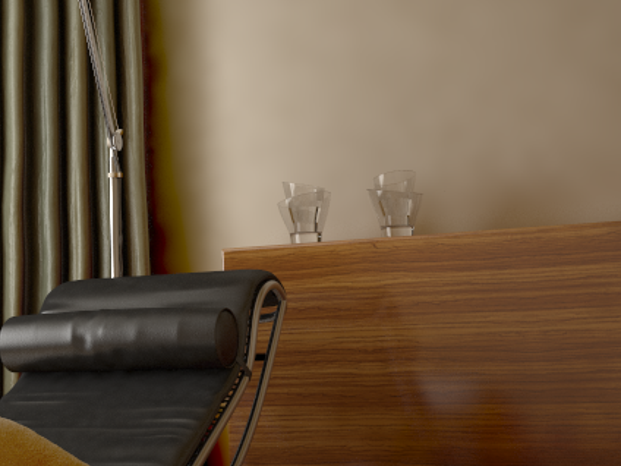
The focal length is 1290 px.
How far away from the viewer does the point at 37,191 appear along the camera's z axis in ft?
12.8

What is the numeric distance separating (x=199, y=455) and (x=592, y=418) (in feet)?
3.53

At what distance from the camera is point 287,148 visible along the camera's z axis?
4089 mm

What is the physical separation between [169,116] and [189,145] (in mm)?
128

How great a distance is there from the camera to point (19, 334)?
2983mm

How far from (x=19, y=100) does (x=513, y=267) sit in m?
1.56

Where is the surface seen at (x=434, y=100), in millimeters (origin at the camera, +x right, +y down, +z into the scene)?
(369, -399, 3934)

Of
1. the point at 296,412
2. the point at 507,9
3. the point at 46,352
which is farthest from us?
the point at 507,9

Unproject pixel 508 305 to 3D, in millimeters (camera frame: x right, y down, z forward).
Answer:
(488, 173, 3368)

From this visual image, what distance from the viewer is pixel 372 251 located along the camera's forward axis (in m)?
3.50

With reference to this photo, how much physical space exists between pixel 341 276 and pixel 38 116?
111 centimetres

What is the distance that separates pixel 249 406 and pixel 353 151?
880 millimetres

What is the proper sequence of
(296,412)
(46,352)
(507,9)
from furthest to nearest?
(507,9), (296,412), (46,352)

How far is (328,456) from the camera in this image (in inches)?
138

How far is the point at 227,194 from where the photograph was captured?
4150 mm

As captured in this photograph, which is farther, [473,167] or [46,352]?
[473,167]

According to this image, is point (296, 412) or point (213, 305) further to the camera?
point (296, 412)

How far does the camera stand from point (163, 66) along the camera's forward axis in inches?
168

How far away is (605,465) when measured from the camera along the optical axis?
10.7 feet

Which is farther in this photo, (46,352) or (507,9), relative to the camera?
(507,9)

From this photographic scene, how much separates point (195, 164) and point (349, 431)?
1115mm

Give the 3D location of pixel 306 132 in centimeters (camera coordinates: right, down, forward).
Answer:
(-1, -31, 407)

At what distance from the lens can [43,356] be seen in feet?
9.71
